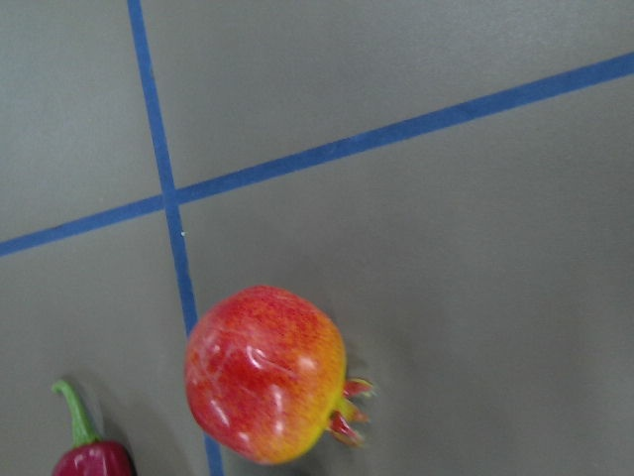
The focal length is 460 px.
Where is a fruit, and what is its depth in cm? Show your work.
Position in the image: (267, 386)
Opposite edges: (187, 392), (345, 357)
Size in the image = sqrt((345 - 187)^2 + (392 - 357)^2) = 162 px
True size ≈ 7.5 cm
Distance = focal length * true size / size in the image = 460 * 7.5 / 162 = 21.3 cm
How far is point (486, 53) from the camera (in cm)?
23.2
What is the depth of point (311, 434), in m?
0.206
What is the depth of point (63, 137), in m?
0.319
